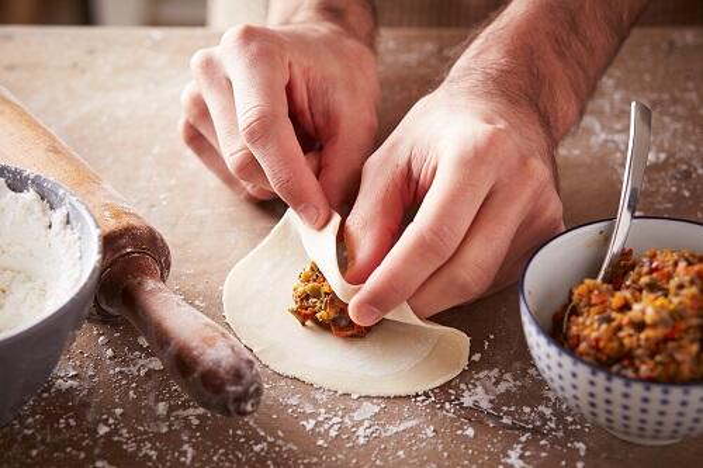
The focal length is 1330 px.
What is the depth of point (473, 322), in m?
0.626
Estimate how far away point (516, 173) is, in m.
0.604
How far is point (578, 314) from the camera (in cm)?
54.9
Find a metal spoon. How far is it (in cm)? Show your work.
Location: (626, 191)
Endpoints: (564, 338), (648, 110)
Apparent span = √((648 - 564)² + (338 - 110)²) = 243 px
Real span ≈ 10.9 cm
Depth = focal length · real span / apparent span = 1330 · 10.9 / 243 = 59.7 cm
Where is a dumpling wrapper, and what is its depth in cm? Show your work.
Location: (317, 347)
Endpoints: (232, 269), (446, 381)
Apparent span = √((446 - 232)² + (381 - 269)²) = 242 px
Real span ≈ 11.1 cm
Depth = focal length · real span / apparent span = 1330 · 11.1 / 242 = 61.0 cm
